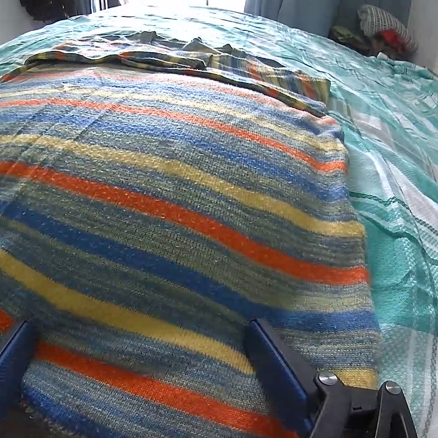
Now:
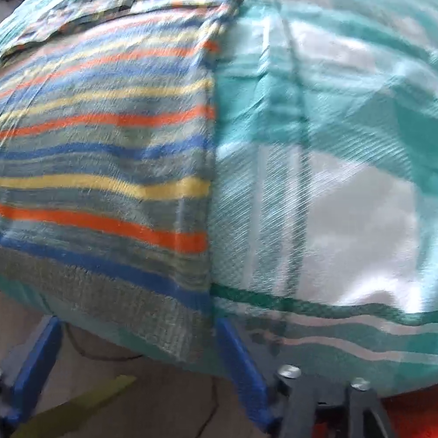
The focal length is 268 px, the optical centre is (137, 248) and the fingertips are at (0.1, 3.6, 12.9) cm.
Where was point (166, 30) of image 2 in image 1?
[280, 120]
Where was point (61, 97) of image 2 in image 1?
[146, 153]
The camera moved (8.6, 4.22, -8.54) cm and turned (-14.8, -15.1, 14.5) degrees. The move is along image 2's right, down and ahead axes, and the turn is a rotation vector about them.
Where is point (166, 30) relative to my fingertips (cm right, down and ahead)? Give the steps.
Match in image 1: (280, 120)
Lens distortion: too large to triangulate
Depth ≈ 18.8 cm
Right of the camera ≈ 2.7 cm
Down from the camera ≈ -20.4 cm
Offset = (right, down, depth) − fingertips = (2.7, -20.4, 18.8) − (0.1, 3.6, 12.9) = (2.6, -24.0, 5.9) cm
Between the fingers? no
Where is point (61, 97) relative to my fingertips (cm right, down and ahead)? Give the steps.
Match in image 1: (146, 153)
Lens distortion: too large to triangulate
Depth ≈ 20.2 cm
Right of the camera ≈ -6.6 cm
Down from the camera ≈ -13.2 cm
Offset = (right, down, depth) − fingertips = (-6.6, -13.2, 20.2) − (0.1, 3.6, 12.9) = (-6.7, -16.8, 7.3) cm
Between the fingers? no
